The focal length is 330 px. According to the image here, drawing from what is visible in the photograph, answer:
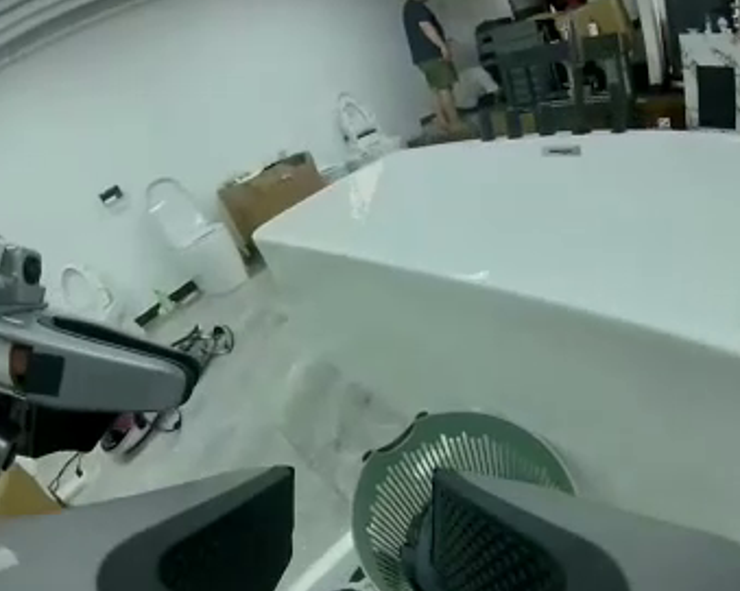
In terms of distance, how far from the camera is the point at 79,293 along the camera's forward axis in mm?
1830

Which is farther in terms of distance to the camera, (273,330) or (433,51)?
(433,51)

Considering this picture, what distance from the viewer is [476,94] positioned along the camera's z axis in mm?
3572

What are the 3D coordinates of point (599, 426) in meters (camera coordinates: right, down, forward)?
(0.290, 0.162, 0.352)

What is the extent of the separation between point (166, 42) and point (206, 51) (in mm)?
346

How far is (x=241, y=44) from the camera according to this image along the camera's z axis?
2.48 meters

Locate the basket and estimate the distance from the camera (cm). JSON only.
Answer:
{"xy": [404, 480], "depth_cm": 56.9}

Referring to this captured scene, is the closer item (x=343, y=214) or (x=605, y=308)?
(x=605, y=308)

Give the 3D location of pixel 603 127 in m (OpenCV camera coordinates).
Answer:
(2.023, -1.470, 2.371)

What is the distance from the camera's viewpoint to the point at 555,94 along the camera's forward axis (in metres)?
2.56

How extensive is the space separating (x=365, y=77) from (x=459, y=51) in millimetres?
1724

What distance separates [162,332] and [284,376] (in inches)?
57.13

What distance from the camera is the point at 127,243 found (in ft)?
7.46

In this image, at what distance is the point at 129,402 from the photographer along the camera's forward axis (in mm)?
129

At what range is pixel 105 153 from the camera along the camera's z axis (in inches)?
79.90

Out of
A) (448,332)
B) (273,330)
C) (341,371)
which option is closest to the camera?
(448,332)

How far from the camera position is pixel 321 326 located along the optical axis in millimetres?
975

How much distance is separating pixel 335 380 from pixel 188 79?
279.8cm
